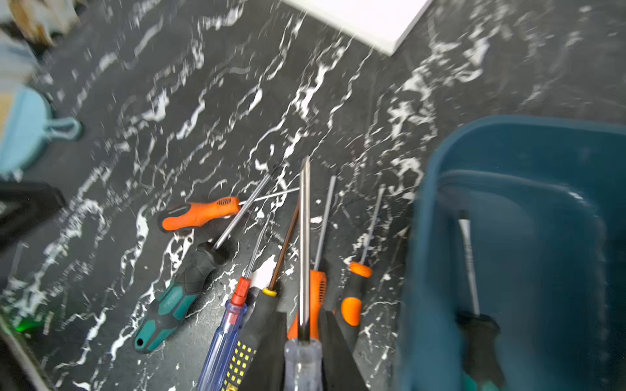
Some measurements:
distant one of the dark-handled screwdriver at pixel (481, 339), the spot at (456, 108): the spot at (456, 108)
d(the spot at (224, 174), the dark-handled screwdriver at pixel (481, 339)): 0.275m
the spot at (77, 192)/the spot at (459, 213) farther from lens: the spot at (77, 192)
